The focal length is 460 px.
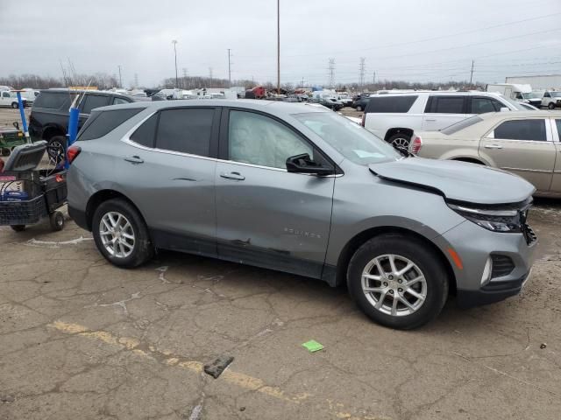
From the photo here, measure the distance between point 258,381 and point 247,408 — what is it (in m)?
0.26

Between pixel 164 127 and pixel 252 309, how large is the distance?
2.02 metres

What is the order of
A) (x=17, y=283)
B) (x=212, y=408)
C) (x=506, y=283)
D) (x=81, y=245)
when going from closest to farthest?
(x=212, y=408) → (x=506, y=283) → (x=17, y=283) → (x=81, y=245)

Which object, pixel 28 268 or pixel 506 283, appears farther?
pixel 28 268

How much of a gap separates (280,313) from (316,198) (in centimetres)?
104

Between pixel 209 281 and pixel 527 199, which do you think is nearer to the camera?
pixel 527 199

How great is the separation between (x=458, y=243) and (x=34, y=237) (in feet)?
17.4

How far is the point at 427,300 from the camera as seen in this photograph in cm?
336

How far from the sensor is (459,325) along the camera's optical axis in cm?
367

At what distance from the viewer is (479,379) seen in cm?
296

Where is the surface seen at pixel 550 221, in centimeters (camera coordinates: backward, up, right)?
(-653, -17, 385)

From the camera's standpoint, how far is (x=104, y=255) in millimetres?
4934

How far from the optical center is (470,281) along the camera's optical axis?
128 inches

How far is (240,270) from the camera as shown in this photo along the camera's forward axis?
479cm

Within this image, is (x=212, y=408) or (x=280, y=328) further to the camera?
(x=280, y=328)

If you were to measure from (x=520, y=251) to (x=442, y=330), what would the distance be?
84cm

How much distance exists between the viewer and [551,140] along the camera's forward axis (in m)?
6.80

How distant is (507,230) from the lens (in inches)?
130

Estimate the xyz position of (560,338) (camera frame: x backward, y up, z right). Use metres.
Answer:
(-3.46, -0.97, 2.11)

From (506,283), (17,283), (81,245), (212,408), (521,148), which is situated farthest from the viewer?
(521,148)

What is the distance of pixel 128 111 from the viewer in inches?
192

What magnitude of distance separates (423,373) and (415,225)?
101 centimetres

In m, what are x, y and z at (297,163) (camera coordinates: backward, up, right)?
(-3.64, 0.37, 0.14)
